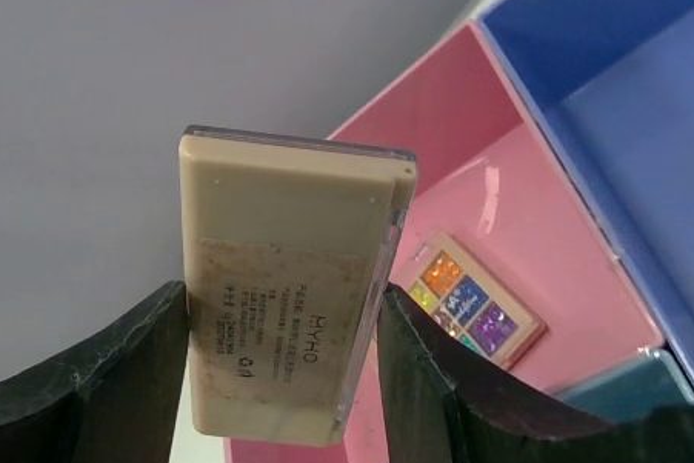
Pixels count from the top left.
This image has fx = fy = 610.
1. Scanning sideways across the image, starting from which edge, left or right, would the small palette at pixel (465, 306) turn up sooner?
right
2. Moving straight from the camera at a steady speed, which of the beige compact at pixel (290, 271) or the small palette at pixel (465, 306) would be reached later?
the small palette
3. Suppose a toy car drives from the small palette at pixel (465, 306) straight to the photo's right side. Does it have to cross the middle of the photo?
no
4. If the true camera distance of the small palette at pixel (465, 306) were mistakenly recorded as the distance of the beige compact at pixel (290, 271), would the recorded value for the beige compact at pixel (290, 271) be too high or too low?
too high
